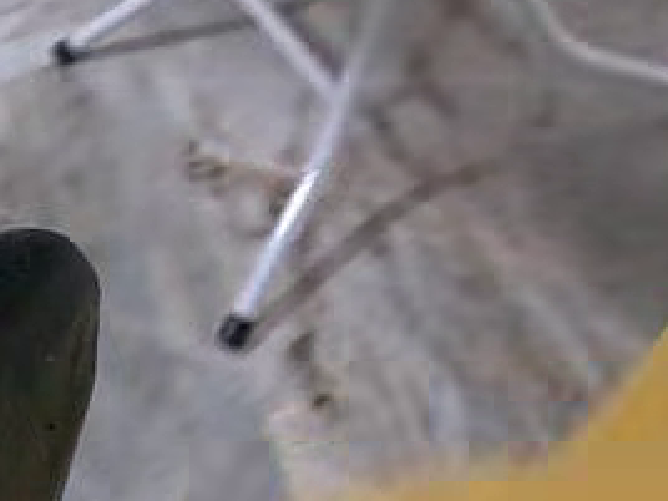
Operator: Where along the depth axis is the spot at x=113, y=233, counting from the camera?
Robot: 102.1 cm
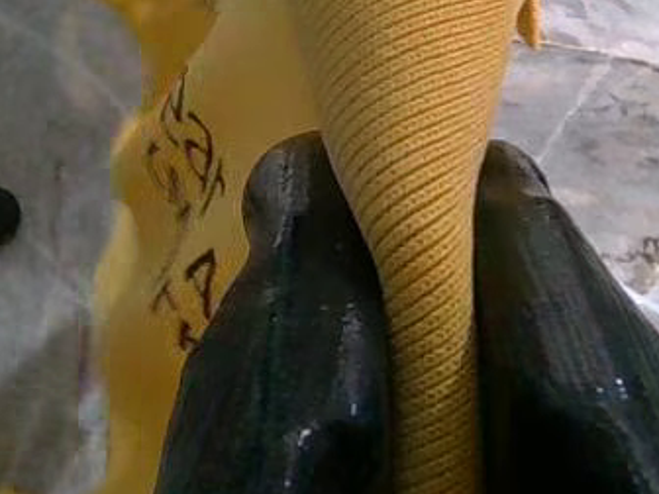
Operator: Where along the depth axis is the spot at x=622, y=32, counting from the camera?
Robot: 115.4 cm
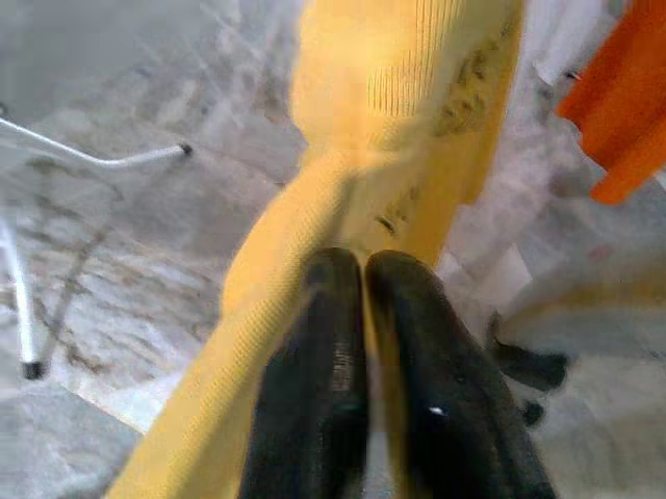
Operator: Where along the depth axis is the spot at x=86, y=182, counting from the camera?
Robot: 95.4 cm
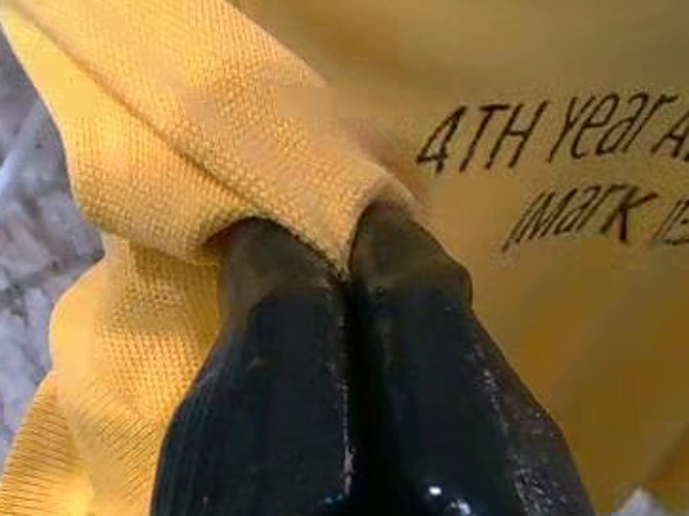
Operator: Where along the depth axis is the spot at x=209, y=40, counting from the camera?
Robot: 9.6 cm
